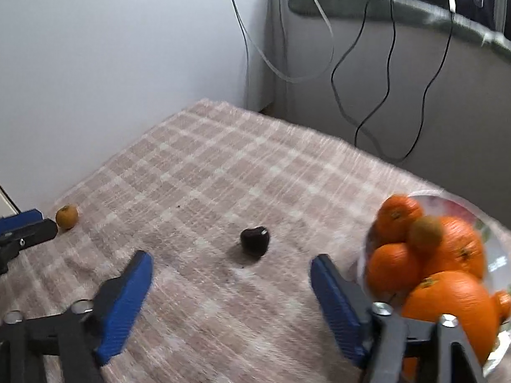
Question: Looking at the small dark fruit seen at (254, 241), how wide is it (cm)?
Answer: 2.4

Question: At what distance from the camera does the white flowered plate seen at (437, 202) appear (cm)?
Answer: 18.6

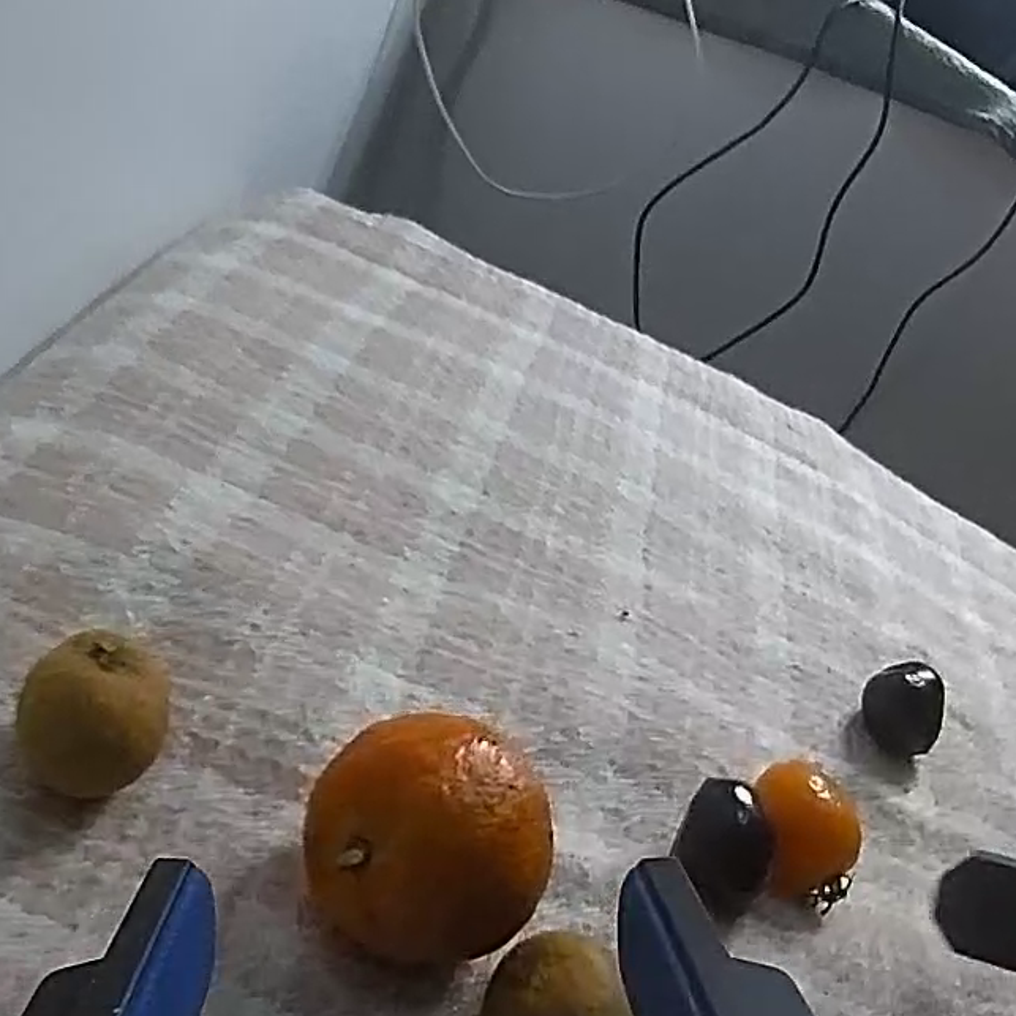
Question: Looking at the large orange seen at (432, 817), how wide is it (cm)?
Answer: 3.8

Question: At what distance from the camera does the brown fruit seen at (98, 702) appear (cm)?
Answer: 14.3

